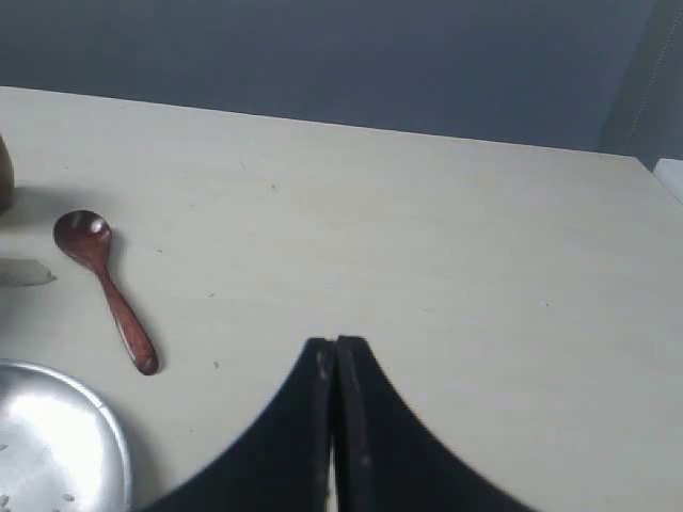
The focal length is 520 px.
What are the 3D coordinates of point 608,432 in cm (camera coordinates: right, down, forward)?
(16.4, 12.1, 32.4)

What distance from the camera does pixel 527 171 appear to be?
61.2 cm

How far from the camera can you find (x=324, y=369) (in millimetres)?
98

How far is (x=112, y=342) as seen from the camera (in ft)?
1.128

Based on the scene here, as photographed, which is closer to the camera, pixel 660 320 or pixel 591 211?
pixel 660 320

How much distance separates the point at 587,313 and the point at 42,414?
1.244ft

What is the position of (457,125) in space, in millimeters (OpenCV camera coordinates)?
(206, -192, 931)

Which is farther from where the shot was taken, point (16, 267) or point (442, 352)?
point (16, 267)

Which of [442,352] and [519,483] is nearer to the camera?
[519,483]

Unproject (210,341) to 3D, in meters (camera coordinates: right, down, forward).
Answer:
(-0.087, 0.072, 0.352)

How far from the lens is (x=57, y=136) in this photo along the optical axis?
1.882ft

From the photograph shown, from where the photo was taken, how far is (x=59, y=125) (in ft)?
1.954

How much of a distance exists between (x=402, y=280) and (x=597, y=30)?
25.92 inches

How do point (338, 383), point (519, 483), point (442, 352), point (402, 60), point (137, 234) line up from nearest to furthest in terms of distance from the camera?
point (338, 383)
point (519, 483)
point (442, 352)
point (137, 234)
point (402, 60)

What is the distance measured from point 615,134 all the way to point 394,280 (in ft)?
2.374

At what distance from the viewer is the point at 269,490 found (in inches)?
2.46

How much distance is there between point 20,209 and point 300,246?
24.2 centimetres

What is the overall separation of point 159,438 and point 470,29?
29.99 inches

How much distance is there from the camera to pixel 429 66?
2.857ft

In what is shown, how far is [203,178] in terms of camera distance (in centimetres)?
52.8

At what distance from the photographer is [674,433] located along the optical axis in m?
0.328

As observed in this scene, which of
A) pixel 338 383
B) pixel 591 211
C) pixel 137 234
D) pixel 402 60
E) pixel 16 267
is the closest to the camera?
pixel 338 383

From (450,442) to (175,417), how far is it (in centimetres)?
15.9
